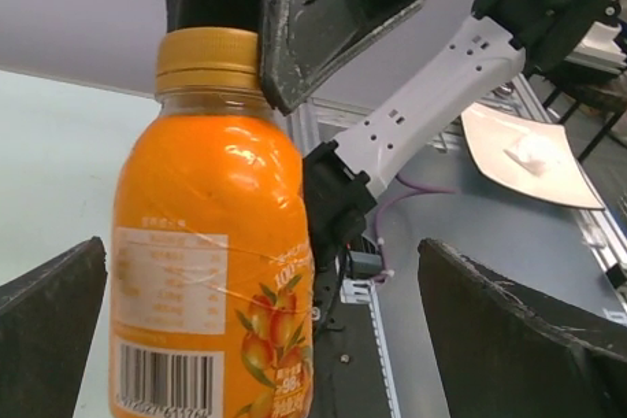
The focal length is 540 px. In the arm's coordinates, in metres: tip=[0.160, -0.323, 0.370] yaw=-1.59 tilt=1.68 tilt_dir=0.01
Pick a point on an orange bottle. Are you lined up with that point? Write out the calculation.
Orange bottle: at (214, 284)
Going straight down, the gripper lands at: (259, 253)
Gap right in the picture ~ -0.011 m
Gap up in the picture ~ -0.009 m
Picture right, in the arm's axes = (cos(yaw), sin(yaw)) = (cos(-1.59), sin(-1.59)) = (-0.019, -1.000)
Picture up, in the arm's axes = (-sin(yaw), cos(yaw)) = (1.000, -0.019)
Move = gap right * picture right + gap up * picture up = -0.011 * (-0.019, -1.000) + (-0.009) * (1.000, -0.019) = (-0.009, 0.011) m
New position = tip + move = (0.160, -0.323) + (-0.009, 0.011) = (0.151, -0.312) m
Distance to move = sqrt((-0.009)**2 + 0.011**2) = 0.014 m
Lined up (within 0.02 m)? 0.014 < 0.02, so yes
